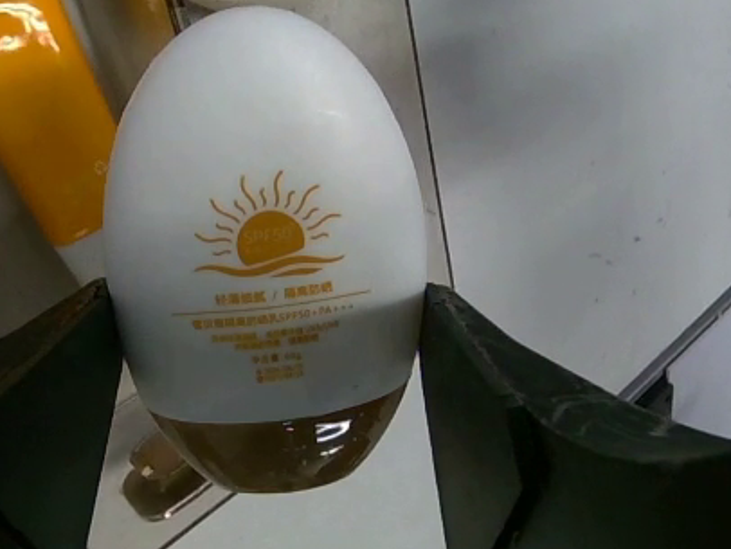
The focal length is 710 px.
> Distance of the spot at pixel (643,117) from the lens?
465 mm
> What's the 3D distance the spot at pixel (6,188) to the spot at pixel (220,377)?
122 mm
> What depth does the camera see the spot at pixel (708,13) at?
482 mm
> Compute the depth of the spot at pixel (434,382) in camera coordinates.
133 mm
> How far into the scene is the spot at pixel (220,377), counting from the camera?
131 mm
